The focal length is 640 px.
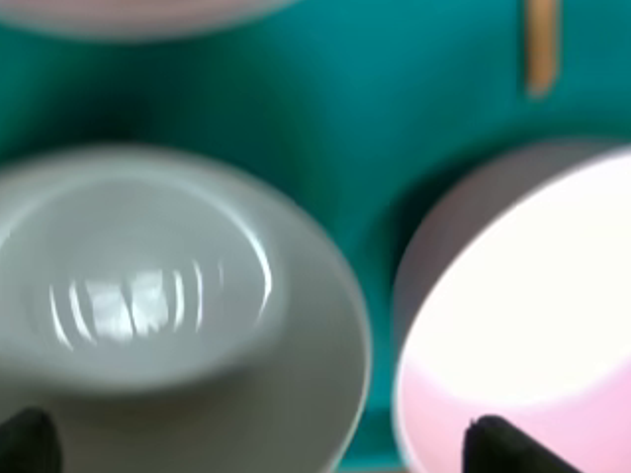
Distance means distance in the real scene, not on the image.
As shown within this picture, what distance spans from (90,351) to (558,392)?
0.15 m

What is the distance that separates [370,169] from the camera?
0.19 metres

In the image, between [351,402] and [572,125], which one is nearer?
[351,402]

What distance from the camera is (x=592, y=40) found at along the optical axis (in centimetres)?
18.2

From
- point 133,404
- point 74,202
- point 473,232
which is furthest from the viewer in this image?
point 133,404

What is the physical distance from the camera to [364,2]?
16.9cm

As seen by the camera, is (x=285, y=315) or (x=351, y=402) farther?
(x=285, y=315)

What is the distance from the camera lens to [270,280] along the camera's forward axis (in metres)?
0.20

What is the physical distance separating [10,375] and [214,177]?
0.09 m

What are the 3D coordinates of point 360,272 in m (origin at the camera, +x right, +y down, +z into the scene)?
(0.014, 0.011, 0.202)

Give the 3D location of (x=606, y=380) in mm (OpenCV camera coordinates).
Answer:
(92, 46, 213)

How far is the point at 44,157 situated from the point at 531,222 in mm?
138

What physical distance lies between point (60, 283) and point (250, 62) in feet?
0.28

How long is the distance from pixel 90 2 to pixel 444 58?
0.309ft

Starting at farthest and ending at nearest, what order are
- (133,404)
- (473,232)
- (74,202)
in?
(133,404)
(74,202)
(473,232)

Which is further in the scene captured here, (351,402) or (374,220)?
(374,220)

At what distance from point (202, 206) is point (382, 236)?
55 mm

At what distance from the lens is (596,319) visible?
0.684 feet

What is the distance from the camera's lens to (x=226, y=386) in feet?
0.66

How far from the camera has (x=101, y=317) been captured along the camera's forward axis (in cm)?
19.4

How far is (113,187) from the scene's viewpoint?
0.18 m

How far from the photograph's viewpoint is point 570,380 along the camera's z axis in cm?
21.5

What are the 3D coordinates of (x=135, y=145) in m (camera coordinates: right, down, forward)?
(-0.051, -0.025, 0.176)
